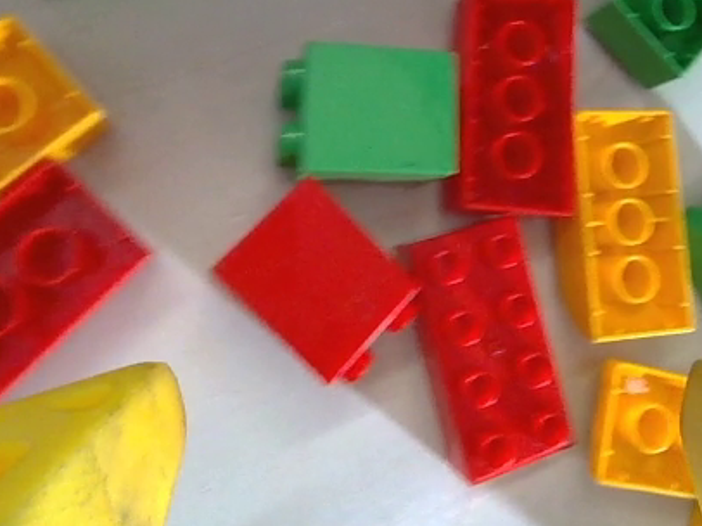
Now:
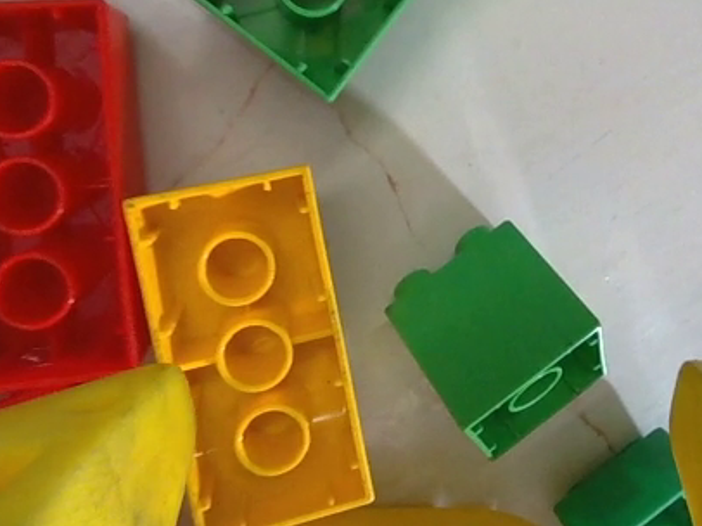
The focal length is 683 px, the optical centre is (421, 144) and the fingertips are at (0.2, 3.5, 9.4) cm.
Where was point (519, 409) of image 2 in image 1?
out of view
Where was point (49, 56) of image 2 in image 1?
[541, 23]
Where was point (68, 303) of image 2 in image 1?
[535, 167]
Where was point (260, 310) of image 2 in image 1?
[635, 194]
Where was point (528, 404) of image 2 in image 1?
out of view
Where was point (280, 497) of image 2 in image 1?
[639, 317]
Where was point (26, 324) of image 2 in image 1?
[513, 174]
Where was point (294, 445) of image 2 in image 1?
[649, 285]
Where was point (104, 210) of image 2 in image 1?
[559, 115]
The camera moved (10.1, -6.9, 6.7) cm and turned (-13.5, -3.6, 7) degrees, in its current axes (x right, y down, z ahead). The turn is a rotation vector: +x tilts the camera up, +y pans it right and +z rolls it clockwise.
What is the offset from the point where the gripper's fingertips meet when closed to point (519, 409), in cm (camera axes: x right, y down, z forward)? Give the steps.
Same point in image 1: out of view, so can't triangulate
Depth by eye ≈ 13.7 cm
Right of the camera = (x − centre x) × depth / focal length = (519 − 421) × 13.7 / 683 = 2.0 cm
Down from the camera = (y − centre y) × depth / focal length = (409 − 144) × 13.7 / 683 = 5.3 cm
Offset = (right, down, depth) − fingertips = (2.0, 5.3, 13.7) − (0.2, 3.5, 9.4) = (1.8, 1.8, 4.3) cm
Between the fingers? no
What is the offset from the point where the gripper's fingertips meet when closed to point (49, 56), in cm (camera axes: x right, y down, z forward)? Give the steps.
Same point in image 1: (541, 23)
Lens distortion: small
Without the rotation = (541, 23) rotated by (13.5, 3.6, -7) degrees = (569, -175)
Disparity in x = 569 − 49 = 520 px
Pixels from centre = 569 − 421 = 148 px
Depth = (focal length × move right − pixels from centre × move ahead) / disparity = (683 × 10.1 − 148 × 6.7) / 520 = (6898.3 − 991.6) / 520 = 5906.7 / 520 = 11.4 cm
Right of the camera = (x − centre x) × depth / focal length = (49 − 421) × 11.4 / 683 = -6.2 cm
Down from the camera = (y − centre y) × depth / focal length = (56 − 144) × 11.4 / 683 = -1.5 cm
Offset = (right, down, depth) − fingertips = (-6.2, -1.5, 11.4) − (0.2, 3.5, 9.4) = (-6.4, -5.0, 2.0) cm
Between the fingers? no
